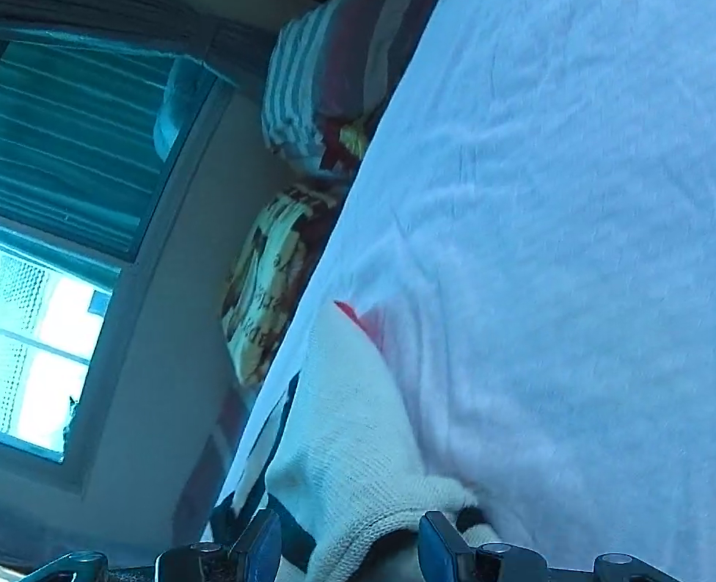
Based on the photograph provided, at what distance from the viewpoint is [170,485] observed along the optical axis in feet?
5.854

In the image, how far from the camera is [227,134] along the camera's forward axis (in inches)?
68.95

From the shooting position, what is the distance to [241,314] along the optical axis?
4.659ft

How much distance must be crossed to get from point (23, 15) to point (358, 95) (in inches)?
47.78

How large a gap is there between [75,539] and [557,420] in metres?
2.041

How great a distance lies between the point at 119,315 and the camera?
1725mm

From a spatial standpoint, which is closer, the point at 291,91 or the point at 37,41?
the point at 291,91

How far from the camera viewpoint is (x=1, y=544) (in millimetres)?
1459

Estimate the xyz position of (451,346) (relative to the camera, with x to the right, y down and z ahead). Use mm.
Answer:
(39, 23, 227)

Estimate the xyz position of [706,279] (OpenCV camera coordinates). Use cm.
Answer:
(9.9, -0.8, 13.3)

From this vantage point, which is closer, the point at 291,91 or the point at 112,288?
the point at 291,91

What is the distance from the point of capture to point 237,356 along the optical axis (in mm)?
1295

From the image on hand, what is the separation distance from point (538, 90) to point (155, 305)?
5.506 feet

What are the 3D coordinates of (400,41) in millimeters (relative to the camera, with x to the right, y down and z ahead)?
(95, -565, 1136)

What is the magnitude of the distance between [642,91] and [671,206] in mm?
58

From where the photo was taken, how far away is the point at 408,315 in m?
0.275

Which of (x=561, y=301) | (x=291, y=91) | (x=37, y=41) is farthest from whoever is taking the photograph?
(x=37, y=41)

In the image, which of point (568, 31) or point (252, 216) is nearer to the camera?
point (568, 31)

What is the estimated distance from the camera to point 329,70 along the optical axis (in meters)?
1.190

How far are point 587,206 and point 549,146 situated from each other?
48 millimetres

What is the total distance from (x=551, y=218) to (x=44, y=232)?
1.846 metres

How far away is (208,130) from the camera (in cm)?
174.3

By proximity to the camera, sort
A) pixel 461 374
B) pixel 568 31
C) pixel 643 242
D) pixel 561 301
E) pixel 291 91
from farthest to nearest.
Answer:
1. pixel 291 91
2. pixel 568 31
3. pixel 461 374
4. pixel 561 301
5. pixel 643 242
